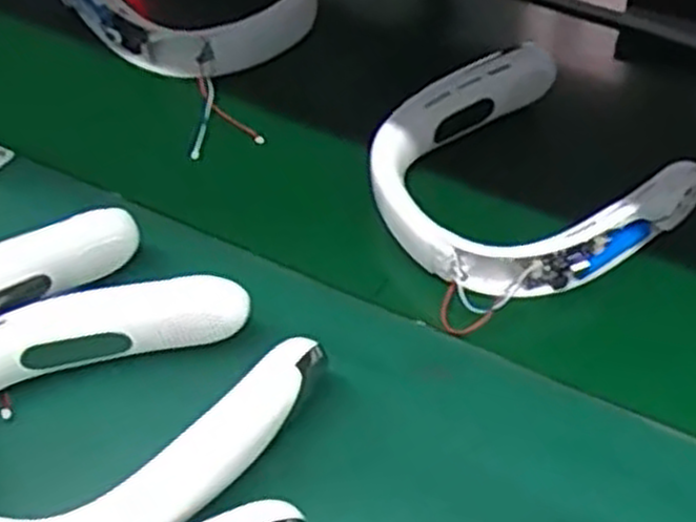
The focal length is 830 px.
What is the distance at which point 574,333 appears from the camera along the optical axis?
547 millimetres

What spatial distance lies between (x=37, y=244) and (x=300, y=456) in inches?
7.68

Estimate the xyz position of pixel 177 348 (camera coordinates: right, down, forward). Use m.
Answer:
(-0.102, 0.054, 0.520)

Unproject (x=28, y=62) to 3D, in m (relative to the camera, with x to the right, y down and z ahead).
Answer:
(-0.284, -0.177, 0.802)

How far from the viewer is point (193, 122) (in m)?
0.667

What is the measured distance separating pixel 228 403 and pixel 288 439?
0.051m

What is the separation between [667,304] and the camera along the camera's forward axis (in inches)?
21.54

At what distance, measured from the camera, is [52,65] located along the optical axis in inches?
31.66

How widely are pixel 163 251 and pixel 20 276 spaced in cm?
10.2

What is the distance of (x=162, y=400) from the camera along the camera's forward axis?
19.98 inches

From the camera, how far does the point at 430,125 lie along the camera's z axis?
0.621 m

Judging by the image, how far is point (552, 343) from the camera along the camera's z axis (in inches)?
21.35

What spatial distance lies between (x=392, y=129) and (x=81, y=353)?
0.259 meters

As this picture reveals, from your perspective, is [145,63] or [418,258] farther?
[145,63]

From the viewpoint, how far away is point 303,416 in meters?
0.481

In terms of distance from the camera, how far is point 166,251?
22.70 inches

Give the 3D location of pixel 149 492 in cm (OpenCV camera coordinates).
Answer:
(-9.5, 11.3, 41.3)

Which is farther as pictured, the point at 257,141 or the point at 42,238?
the point at 257,141

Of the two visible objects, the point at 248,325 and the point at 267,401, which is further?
the point at 248,325

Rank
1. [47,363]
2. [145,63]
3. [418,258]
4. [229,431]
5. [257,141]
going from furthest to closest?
1. [145,63]
2. [257,141]
3. [418,258]
4. [47,363]
5. [229,431]

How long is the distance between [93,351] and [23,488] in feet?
0.284

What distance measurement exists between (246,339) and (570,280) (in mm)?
216

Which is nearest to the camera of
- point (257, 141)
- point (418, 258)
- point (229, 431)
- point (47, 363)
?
point (229, 431)
